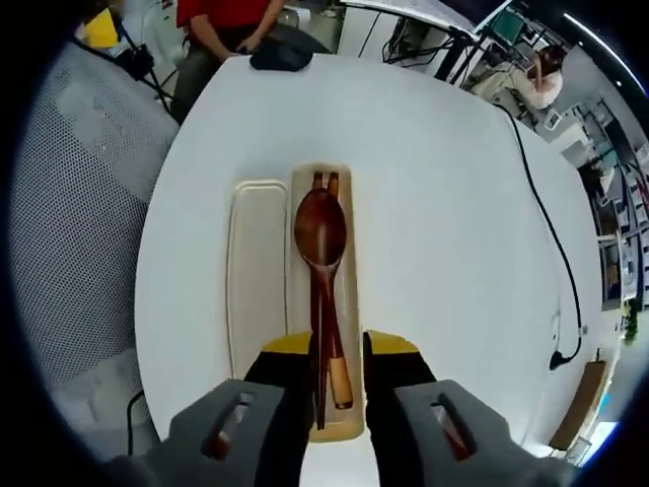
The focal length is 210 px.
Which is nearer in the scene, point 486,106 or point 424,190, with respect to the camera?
point 424,190

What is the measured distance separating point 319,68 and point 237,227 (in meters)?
0.27

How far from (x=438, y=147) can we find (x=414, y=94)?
0.362 feet

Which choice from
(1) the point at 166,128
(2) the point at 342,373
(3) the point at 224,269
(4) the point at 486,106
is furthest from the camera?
(4) the point at 486,106

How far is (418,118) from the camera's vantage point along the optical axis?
0.24 metres

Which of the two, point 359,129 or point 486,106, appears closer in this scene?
point 359,129

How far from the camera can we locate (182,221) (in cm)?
16.9

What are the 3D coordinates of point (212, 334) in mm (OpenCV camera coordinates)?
(-105, 82, 148)

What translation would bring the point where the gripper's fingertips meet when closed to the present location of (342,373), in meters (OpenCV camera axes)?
(-0.006, 0.051, 0.016)

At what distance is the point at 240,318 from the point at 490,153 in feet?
1.28

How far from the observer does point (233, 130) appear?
20.4 centimetres

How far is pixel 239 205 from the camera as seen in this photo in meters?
0.18

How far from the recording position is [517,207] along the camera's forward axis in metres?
0.23

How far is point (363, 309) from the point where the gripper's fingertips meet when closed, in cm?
4.5

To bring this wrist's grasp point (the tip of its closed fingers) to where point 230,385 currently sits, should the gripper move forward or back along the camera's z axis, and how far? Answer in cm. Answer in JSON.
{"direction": "back", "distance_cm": 7.3}

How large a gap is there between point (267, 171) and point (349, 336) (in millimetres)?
164

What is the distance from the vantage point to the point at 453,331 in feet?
0.57

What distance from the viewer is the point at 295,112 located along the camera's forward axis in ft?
0.72

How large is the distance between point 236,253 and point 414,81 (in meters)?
0.37

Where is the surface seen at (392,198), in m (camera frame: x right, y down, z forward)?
(0.056, -0.039, 0.203)

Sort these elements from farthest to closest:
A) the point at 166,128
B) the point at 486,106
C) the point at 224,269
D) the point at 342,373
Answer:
the point at 486,106, the point at 166,128, the point at 224,269, the point at 342,373

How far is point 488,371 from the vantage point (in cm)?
16.4

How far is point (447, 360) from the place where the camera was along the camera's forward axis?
0.542 feet

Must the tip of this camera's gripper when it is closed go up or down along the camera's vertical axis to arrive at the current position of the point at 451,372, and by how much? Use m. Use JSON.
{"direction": "down", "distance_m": 0.081}

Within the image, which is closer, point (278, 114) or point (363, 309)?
point (363, 309)

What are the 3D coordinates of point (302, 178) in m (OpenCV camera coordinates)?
(-0.031, -0.056, 0.195)

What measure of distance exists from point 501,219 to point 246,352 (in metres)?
0.32
